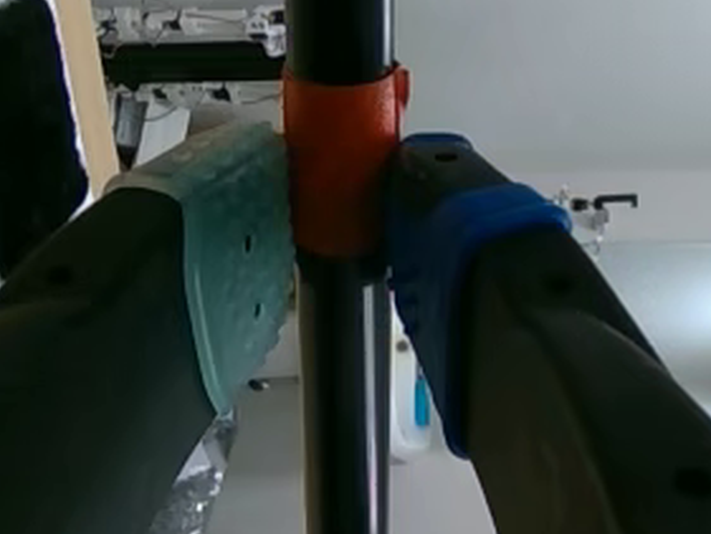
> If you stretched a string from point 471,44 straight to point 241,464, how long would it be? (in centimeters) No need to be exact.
122 cm.
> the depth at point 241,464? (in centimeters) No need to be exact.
261 cm.
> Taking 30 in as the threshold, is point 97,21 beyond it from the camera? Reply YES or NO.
YES.
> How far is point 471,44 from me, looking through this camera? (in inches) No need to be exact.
84 in.
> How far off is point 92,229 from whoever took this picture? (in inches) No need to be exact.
4 in.
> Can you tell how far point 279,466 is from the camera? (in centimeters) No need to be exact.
261 cm.
